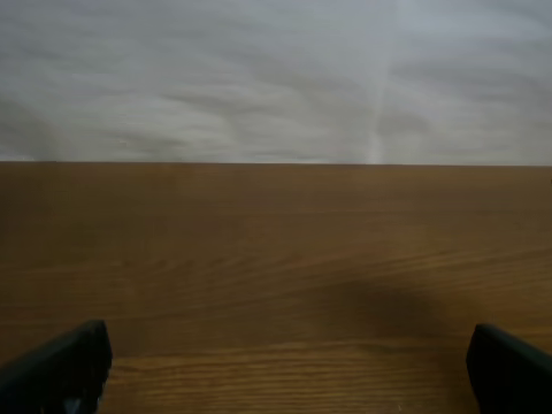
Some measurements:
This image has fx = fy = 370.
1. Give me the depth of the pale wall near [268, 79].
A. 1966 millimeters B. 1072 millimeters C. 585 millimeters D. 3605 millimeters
C
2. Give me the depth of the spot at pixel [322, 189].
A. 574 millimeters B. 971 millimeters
A
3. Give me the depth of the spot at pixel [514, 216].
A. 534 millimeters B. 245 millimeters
A
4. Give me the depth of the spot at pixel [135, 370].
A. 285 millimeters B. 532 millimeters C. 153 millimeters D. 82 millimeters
A
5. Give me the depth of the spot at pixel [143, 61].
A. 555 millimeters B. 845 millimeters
A
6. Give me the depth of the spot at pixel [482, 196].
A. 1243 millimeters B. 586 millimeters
B
